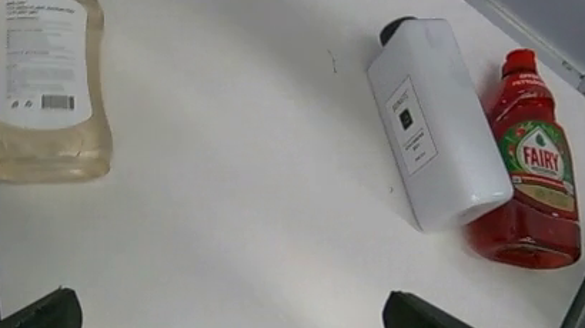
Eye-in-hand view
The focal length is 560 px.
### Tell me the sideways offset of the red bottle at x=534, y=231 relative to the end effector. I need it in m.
right: 0.231m

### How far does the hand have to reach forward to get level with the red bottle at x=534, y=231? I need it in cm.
~20.6cm

